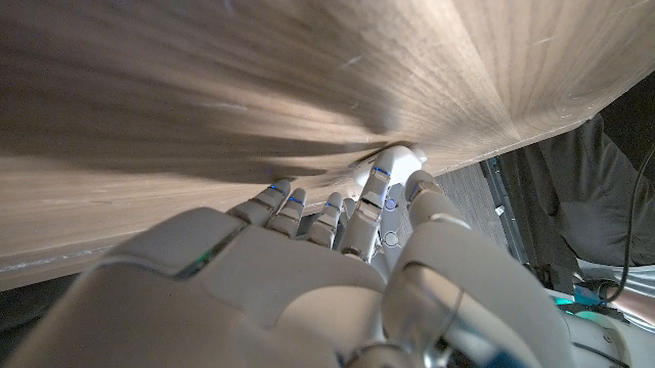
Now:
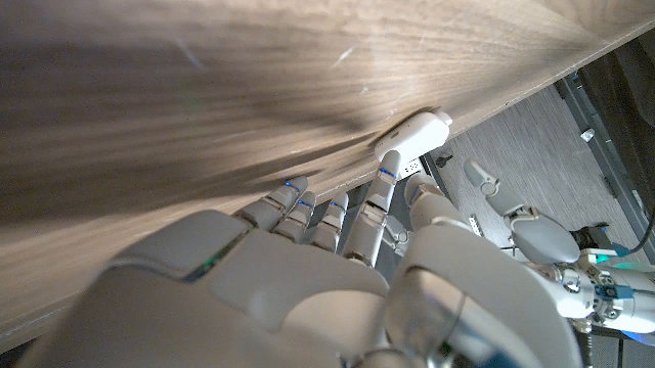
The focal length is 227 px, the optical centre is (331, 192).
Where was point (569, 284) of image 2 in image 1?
hidden
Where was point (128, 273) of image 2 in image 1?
on the gripper
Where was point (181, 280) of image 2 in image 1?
on the gripper
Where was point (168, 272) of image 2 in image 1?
on the gripper
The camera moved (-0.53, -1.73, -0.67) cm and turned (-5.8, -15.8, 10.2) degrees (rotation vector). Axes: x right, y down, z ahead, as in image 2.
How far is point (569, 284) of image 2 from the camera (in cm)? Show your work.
Same point in image 1: hidden, so can't triangulate
Depth by eye ≈ 23.8 cm
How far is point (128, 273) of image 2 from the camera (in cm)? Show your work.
Same point in image 1: it moves with the camera, so can't triangulate
Depth by eye ≈ 5.5 cm
